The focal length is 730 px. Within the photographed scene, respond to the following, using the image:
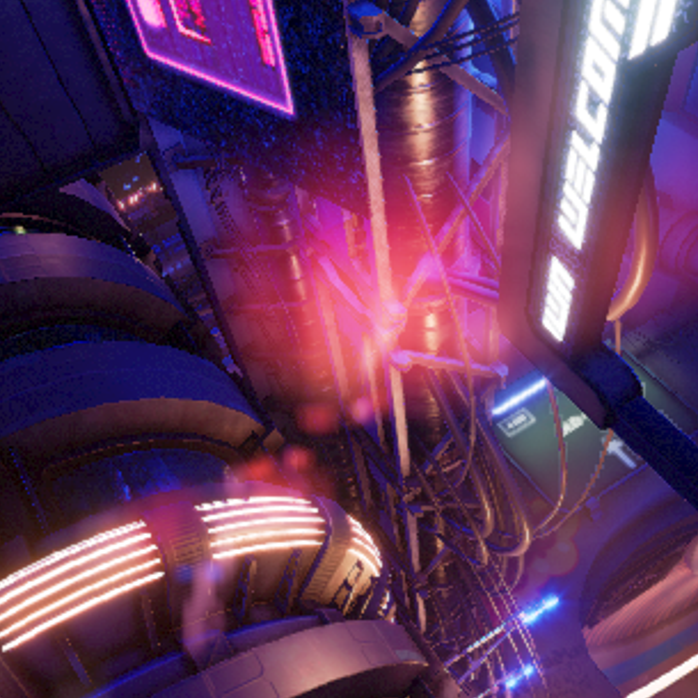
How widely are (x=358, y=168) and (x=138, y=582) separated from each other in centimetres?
506

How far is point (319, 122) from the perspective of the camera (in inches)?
326

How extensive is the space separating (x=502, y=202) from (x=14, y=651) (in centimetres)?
797

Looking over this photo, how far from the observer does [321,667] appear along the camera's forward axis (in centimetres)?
769

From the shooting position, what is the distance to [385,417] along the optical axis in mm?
13989

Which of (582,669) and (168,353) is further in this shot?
(582,669)

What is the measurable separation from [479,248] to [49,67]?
21.8 ft

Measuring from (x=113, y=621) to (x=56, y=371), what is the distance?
404cm

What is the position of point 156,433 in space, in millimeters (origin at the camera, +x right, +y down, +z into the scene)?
(-2827, 1274, 10451)

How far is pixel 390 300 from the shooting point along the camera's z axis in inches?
395

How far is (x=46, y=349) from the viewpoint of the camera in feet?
37.4

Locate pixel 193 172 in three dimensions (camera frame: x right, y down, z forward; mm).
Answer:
(-2618, -2830, 12452)

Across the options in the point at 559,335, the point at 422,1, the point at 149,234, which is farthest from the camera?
the point at 149,234

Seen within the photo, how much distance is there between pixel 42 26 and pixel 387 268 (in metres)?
5.73

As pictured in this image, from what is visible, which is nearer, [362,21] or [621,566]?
[362,21]

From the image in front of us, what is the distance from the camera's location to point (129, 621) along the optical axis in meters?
7.49

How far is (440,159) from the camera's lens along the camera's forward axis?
9.16 m

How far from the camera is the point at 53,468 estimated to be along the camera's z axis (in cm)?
954

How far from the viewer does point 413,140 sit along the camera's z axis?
8.87 metres

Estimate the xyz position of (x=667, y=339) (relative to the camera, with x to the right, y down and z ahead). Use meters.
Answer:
(14.44, -0.17, 34.82)

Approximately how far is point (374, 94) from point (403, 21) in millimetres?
1319

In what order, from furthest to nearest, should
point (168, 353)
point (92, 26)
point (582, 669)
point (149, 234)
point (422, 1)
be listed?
point (149, 234), point (582, 669), point (168, 353), point (92, 26), point (422, 1)
